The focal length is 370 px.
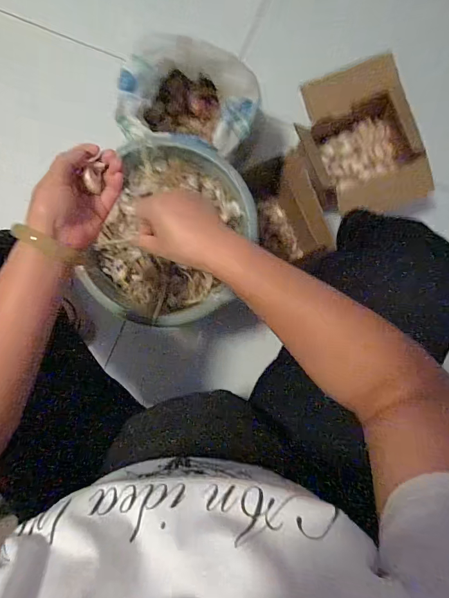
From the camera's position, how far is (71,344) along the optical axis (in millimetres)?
486

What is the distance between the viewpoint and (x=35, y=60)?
974mm

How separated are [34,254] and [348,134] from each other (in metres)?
0.667

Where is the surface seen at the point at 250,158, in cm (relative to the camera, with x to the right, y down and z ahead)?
(5.2, -29.3, 75.5)

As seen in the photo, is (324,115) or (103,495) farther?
(324,115)

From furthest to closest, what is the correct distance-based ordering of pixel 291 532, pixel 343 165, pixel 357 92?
1. pixel 343 165
2. pixel 357 92
3. pixel 291 532

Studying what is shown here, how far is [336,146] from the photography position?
753 millimetres

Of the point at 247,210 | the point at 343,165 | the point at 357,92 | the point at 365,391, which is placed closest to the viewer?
the point at 365,391

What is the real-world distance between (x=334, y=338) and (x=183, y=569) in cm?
20.8

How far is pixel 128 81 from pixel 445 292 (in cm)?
54.3

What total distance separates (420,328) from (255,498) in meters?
0.270

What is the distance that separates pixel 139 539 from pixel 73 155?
324 mm

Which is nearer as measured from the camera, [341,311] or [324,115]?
[341,311]

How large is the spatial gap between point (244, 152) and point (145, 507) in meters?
0.684

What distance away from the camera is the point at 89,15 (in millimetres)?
967

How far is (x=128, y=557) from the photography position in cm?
22.4

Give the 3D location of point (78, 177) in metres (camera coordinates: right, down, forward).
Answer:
(-0.145, -0.120, 0.350)

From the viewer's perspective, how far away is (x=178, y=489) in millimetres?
244

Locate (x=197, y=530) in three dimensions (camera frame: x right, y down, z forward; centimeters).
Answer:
(-1.7, 13.9, 22.4)

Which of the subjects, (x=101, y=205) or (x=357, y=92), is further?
(x=357, y=92)

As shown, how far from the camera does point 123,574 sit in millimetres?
217

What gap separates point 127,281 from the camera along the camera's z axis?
1.903 feet

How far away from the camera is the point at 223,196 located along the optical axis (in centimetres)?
56.0
